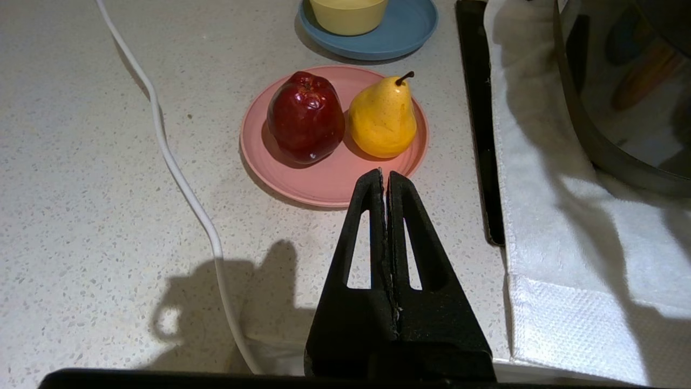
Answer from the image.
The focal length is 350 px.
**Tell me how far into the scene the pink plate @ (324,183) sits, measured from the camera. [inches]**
That's 15.2 in.

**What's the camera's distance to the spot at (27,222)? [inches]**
Approximately 14.4 in.

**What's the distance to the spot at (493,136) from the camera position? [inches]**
That's 16.8 in.

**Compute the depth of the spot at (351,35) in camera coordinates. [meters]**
I'd say 0.526 m.

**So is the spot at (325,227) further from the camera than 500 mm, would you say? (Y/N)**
N

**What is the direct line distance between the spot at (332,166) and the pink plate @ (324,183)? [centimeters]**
Around 2.4 cm.

